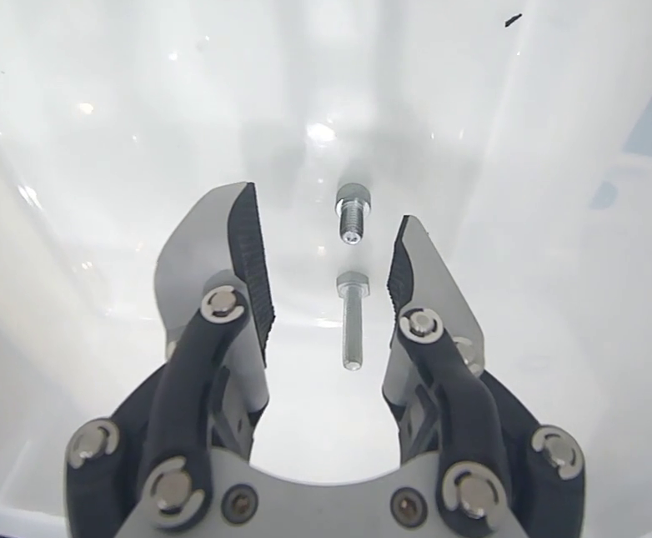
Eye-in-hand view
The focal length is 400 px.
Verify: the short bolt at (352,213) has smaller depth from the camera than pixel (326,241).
yes
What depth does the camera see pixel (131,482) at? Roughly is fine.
about 7 cm
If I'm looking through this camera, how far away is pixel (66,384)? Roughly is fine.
about 29 cm
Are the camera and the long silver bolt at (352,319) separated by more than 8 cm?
yes
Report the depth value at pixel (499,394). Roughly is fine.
about 9 cm
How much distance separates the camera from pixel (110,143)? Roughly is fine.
about 13 cm
